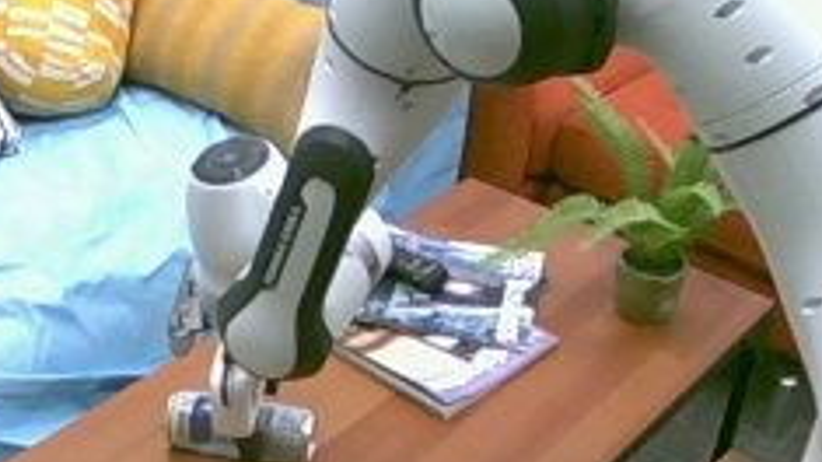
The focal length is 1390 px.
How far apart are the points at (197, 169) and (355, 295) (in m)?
0.170
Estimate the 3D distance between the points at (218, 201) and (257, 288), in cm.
9.9
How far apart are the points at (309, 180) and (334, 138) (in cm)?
3.9
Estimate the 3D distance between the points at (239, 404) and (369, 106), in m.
0.356
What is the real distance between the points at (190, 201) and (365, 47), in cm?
25.8
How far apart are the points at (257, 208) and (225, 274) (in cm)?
7.7
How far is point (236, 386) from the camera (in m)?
1.223
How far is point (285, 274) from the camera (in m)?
1.054
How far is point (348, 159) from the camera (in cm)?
97.3
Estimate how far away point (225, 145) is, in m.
1.166
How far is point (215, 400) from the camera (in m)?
1.235
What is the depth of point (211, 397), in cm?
123.4
